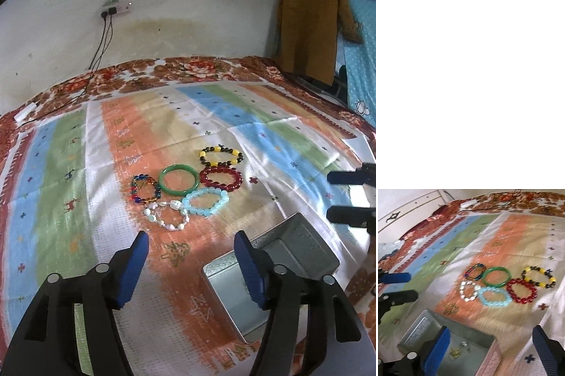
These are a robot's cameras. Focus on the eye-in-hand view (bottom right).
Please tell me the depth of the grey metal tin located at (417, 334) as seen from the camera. 212 millimeters.
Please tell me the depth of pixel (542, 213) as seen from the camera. 615 millimeters.
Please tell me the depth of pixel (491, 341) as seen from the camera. 167 millimeters.
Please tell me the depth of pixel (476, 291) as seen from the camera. 316 millimeters.
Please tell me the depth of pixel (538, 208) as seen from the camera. 667 millimeters.
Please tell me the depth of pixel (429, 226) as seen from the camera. 874 millimeters.
